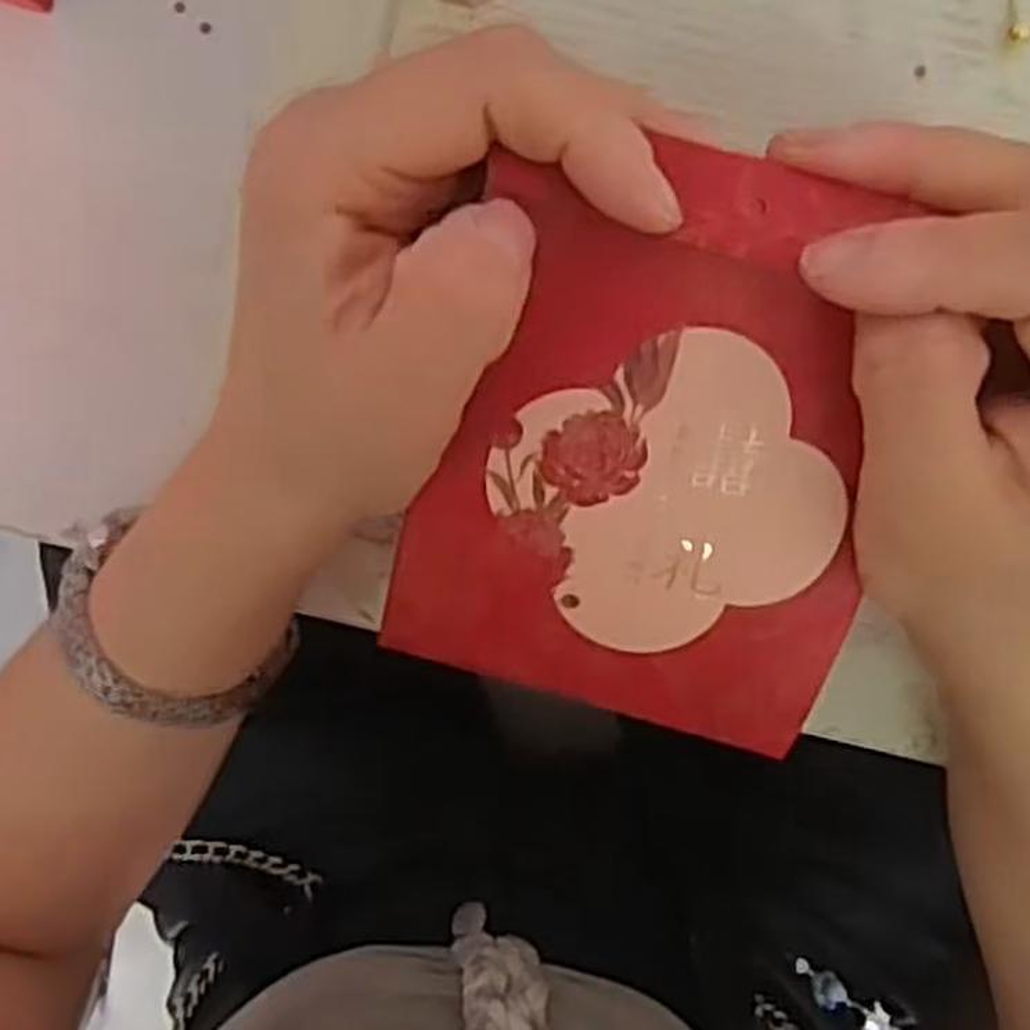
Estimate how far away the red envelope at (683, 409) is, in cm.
22.7
